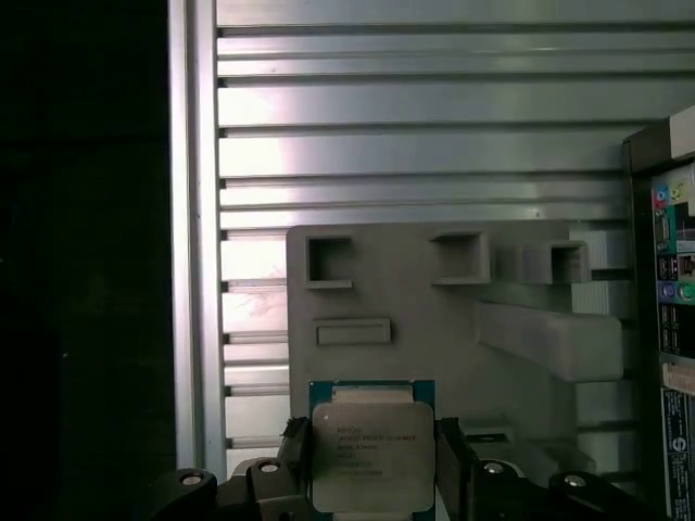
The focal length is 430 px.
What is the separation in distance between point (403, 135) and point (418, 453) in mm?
251

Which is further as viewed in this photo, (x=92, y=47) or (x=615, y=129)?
(x=92, y=47)

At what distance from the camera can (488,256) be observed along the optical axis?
28.9cm

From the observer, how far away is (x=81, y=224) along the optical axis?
1.16m

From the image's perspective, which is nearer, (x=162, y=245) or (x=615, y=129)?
(x=615, y=129)

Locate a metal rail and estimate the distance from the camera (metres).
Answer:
[194,216], 0.332 metres

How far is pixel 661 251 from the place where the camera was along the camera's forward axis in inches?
12.32

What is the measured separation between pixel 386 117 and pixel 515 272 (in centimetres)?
15.6

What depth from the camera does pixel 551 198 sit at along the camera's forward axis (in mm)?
338

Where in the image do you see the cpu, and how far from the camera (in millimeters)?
[373,455], 149 millimeters

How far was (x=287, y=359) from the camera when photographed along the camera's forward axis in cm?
32.9

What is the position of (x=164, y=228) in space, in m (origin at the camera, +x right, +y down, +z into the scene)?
(-0.490, -0.103, 1.159)

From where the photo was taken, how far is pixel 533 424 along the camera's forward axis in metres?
0.33

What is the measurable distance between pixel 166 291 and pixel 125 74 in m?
0.60

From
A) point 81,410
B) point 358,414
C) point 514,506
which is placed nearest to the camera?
point 514,506

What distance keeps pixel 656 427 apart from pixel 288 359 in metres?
0.28

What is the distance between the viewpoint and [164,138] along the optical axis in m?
1.16

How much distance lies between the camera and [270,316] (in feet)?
1.08

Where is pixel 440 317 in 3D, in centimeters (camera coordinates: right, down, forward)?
(7.1, 3.9, 32.6)
